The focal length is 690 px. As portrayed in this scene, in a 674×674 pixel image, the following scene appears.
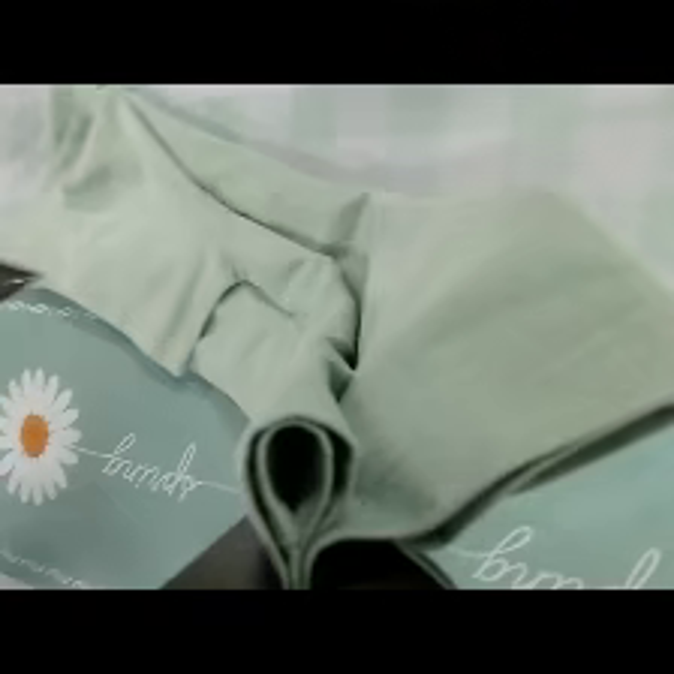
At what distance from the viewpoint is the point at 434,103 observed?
0.423 m

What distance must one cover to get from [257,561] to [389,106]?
0.368m

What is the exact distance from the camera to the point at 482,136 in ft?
1.336

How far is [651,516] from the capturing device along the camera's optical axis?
0.360 m

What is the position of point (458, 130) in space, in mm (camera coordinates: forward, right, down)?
(415, 100, -147)

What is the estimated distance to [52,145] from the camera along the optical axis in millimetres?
614

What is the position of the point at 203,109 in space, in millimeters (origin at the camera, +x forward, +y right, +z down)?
(524, -68, -201)

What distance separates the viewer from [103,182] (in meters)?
0.581

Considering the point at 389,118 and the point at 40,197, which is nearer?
the point at 389,118

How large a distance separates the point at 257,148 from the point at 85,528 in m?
0.335

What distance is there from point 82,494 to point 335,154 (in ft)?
1.122

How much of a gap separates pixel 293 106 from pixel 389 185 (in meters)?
0.097

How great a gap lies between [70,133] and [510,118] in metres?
0.383

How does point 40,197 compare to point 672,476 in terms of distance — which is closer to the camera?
point 672,476

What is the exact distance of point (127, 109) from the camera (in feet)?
1.854

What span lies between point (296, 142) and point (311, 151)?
0.015 metres

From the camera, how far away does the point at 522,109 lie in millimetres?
395

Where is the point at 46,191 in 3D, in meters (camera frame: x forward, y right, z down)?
(0.620, -0.221, -0.165)

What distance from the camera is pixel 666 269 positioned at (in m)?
0.356

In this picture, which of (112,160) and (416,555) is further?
(112,160)

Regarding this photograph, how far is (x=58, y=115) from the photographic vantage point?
60.8 centimetres
